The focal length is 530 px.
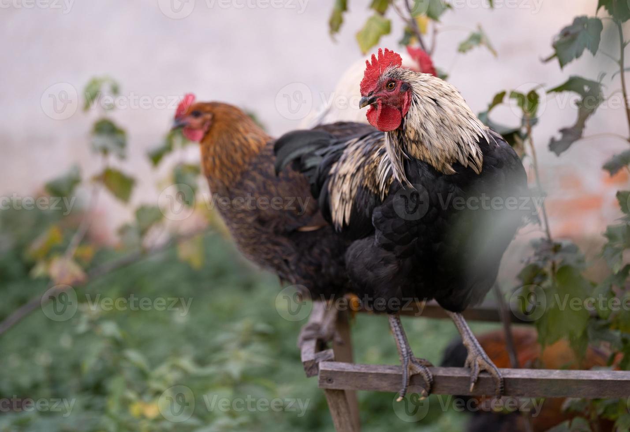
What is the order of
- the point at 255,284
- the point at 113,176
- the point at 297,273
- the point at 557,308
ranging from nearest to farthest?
the point at 557,308
the point at 297,273
the point at 113,176
the point at 255,284

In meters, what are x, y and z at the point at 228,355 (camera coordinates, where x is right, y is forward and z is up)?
(-0.50, 3.08, -0.81)

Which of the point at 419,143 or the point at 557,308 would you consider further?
the point at 557,308

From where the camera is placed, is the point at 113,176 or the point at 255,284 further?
the point at 255,284

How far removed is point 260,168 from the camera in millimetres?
2543

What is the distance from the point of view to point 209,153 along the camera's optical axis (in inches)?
107

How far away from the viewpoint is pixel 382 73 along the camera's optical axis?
63.7 inches

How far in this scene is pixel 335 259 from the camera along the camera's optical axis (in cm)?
225

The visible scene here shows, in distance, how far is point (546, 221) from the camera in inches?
78.3

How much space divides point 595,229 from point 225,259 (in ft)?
14.9

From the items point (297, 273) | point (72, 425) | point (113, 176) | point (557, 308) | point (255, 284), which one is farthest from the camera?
point (255, 284)

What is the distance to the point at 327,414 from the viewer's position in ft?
13.0

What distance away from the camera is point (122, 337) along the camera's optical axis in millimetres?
3004

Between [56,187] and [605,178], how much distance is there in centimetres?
324

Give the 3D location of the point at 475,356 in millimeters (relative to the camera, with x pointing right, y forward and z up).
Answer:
(559, 1843, -489)

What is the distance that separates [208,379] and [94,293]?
2.05 m

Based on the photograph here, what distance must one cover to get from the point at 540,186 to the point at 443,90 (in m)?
0.67

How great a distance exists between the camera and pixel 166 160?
6402 millimetres

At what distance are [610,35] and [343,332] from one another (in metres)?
1.79

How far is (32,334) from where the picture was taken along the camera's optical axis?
490cm

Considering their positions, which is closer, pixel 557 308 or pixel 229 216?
pixel 557 308

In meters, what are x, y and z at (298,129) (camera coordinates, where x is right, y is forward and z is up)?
(-0.08, 2.57, 0.42)

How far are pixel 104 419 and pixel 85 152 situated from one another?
164 inches
